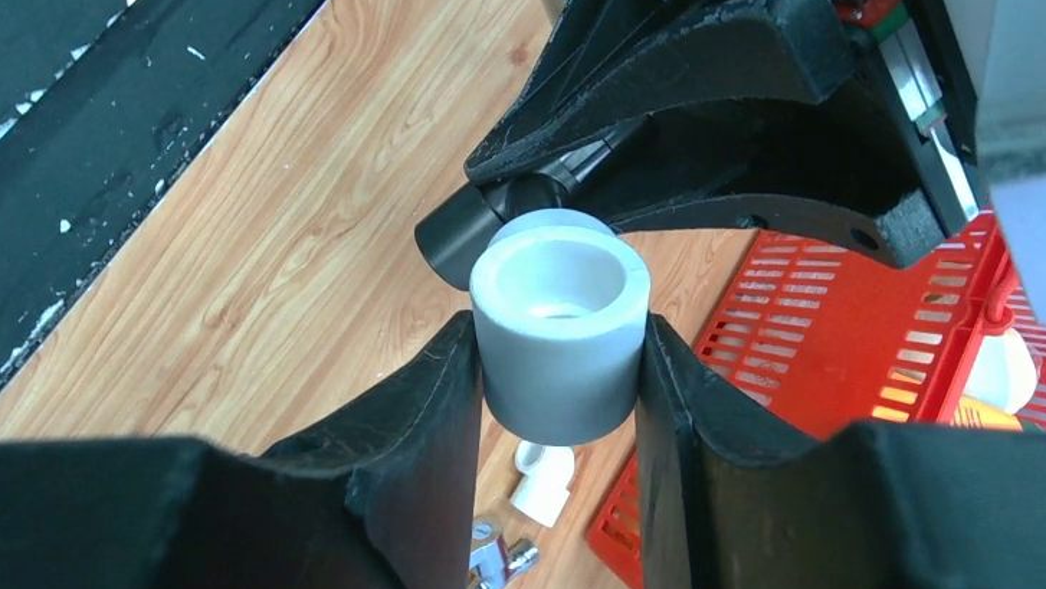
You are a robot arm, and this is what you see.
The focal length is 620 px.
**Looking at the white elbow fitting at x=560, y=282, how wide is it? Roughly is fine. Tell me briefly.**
Something like 3 cm.

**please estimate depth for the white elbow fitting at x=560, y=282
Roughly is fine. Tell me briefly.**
It's 13 cm away.

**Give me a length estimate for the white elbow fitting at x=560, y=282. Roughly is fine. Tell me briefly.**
around 5 cm

